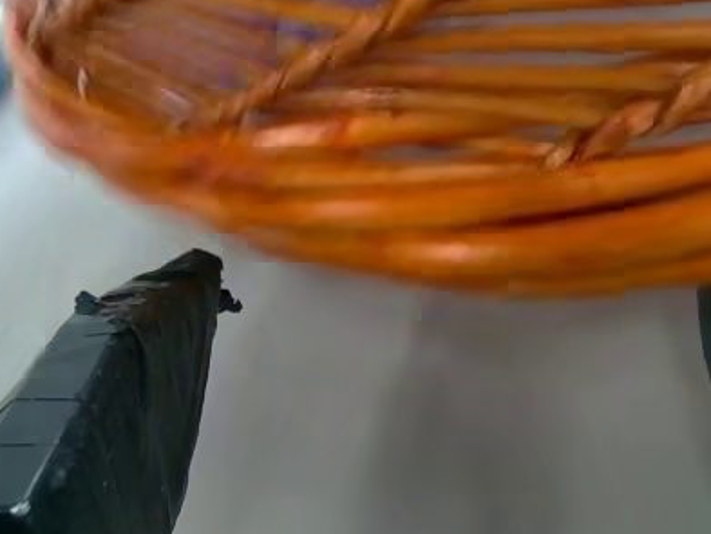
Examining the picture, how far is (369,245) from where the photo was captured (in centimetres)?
8.3

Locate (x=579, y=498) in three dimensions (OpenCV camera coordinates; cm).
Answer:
(2.9, 3.0, 9.2)

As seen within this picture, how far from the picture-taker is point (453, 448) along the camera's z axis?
0.10 m

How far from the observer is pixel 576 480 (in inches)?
3.69

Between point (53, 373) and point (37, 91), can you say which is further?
point (37, 91)

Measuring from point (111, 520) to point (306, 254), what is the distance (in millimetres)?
36

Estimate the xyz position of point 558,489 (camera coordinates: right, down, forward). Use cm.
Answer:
(2.7, 2.9, 9.4)

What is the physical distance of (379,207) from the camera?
0.267 feet

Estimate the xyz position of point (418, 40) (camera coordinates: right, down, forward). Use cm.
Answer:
(0.7, -2.6, 8.1)

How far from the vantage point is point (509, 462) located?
100mm

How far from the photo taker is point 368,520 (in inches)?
4.04

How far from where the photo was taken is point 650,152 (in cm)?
7.6

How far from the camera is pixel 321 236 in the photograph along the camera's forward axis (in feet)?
0.28

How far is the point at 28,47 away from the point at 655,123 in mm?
101

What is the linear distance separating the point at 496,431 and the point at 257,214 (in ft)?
0.15

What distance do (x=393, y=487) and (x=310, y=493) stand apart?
0.042 feet

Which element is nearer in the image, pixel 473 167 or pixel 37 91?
pixel 473 167

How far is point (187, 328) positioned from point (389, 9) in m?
0.04

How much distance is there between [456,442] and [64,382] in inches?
2.33

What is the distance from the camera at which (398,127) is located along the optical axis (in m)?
0.08
